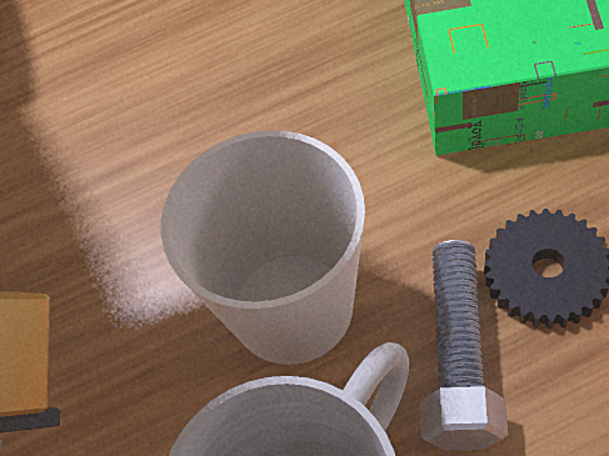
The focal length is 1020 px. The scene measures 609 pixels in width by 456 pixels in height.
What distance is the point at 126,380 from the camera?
0.47 m

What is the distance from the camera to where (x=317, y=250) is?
0.48 meters

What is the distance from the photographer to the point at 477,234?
48.3cm

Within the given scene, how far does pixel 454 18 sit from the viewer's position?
0.48 metres

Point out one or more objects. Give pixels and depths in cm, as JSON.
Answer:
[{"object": "gear", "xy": [539, 290], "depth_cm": 45.3}, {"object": "bolt", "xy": [459, 360], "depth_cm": 42.6}, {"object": "cup", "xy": [269, 240], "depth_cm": 47.4}]

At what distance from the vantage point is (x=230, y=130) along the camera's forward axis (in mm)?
532

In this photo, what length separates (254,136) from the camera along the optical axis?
1.384 ft

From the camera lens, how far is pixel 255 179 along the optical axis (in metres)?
0.44
